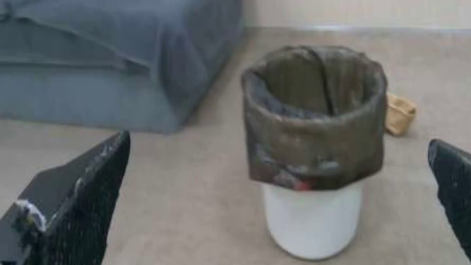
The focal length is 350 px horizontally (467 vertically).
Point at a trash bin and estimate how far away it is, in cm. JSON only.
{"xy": [313, 99], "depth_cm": 76.5}
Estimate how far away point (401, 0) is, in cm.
144.8
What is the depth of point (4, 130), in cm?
119.2
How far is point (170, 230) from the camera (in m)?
0.787
